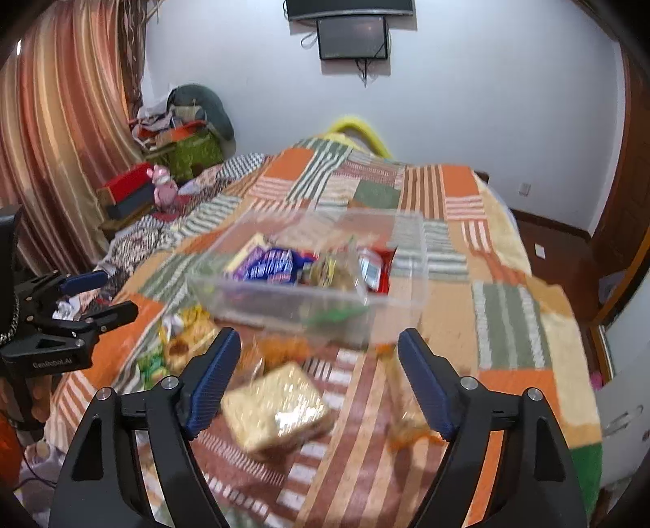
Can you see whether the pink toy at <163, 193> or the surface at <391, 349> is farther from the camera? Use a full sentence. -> Looking at the pink toy at <163, 193> and the surface at <391, 349>, the one further back is the pink toy at <163, 193>.
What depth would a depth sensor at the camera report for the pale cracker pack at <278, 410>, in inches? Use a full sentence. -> The distance from the camera to the pale cracker pack at <278, 410> is 6.5 in.
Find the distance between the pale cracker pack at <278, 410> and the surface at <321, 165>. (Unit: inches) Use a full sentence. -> The pale cracker pack at <278, 410> and the surface at <321, 165> sit about 27.4 in from each other.
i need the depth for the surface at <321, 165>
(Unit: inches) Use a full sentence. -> The distance from the camera to the surface at <321, 165> is 28.3 in.
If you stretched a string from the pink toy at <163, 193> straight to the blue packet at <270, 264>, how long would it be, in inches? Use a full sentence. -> The estimated distance from the blue packet at <270, 264> to the pink toy at <163, 193> is 39.5 in.
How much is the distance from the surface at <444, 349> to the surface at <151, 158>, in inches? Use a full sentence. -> distance from the surface at <444, 349> to the surface at <151, 158> is roughly 76.0 in
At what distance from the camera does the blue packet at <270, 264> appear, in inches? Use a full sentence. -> The distance from the camera to the blue packet at <270, 264> is 11.3 in.
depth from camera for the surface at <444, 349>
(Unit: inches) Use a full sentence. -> Measured from the camera, the surface at <444, 349> is 8.8 in away.
